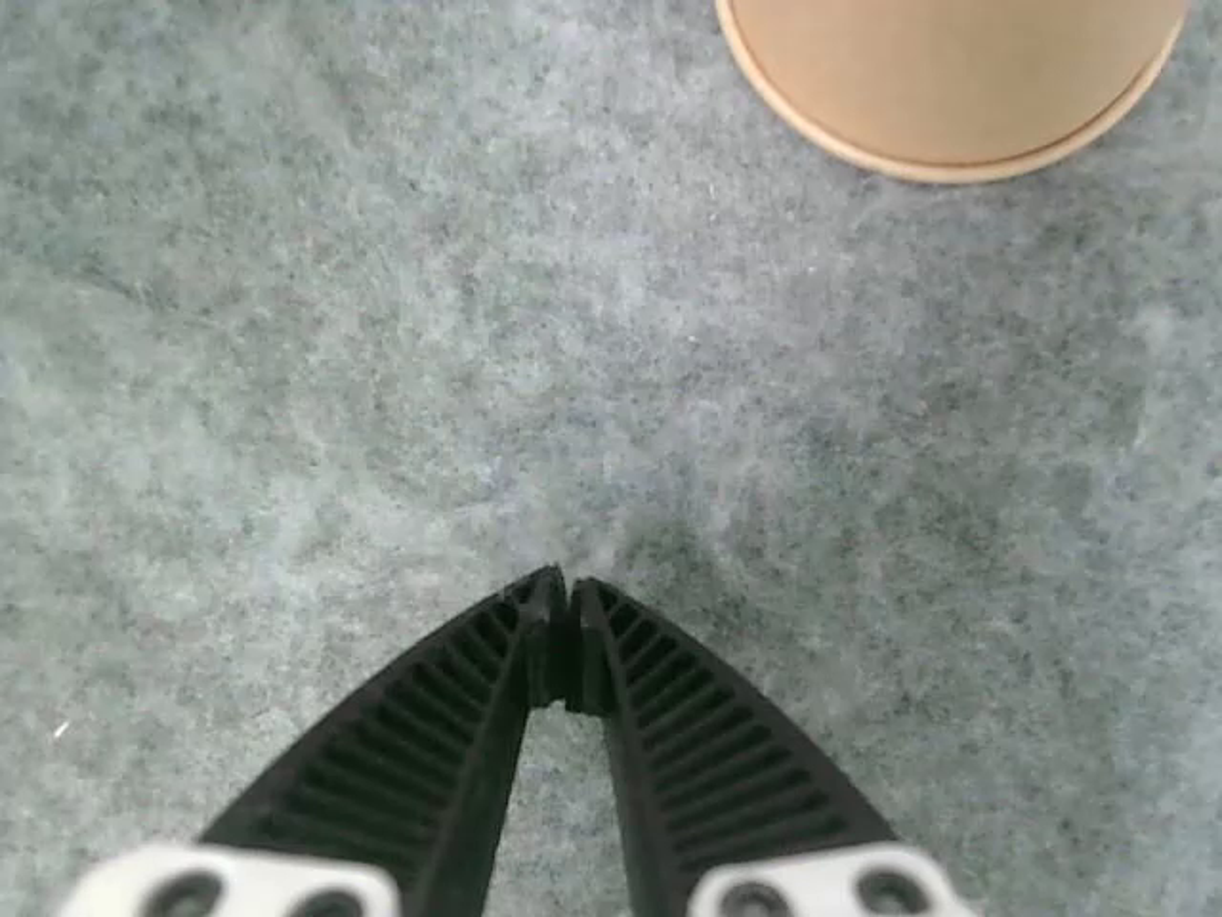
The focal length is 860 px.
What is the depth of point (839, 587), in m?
0.136
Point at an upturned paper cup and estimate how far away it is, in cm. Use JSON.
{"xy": [951, 77], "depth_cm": 13.2}
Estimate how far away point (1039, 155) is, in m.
0.137
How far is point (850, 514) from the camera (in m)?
0.136
